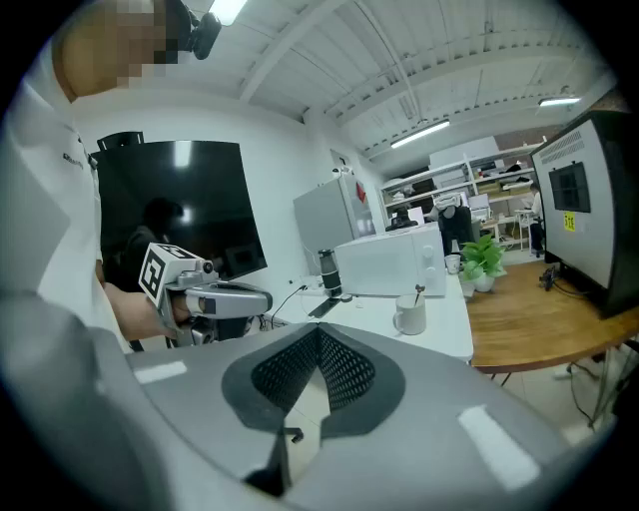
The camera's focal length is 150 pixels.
1. What's the depth to the surface at <223, 336>? (Unit: cm) Return JSON.
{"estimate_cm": 19.6}
2. How far does the camera sit from the surface at <399, 311>? (Unit: cm) Return JSON.
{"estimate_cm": 36.5}
3. I'm trying to figure out if the surface at <364, 135> or the surface at <391, 282> is closer to the camera. Which? Return JSON.
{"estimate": "surface at <391, 282>"}
4. Find the distance between the surface at <208, 145> and the camera. (Unit: cm) Return JSON.
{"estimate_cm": 56.1}
5. What is the depth value of the surface at <347, 213>? (Unit: cm) Return JSON.
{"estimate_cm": 109.5}
6. depth from camera for the surface at <364, 158>
(Unit: cm) Return JSON.
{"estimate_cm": 328.6}
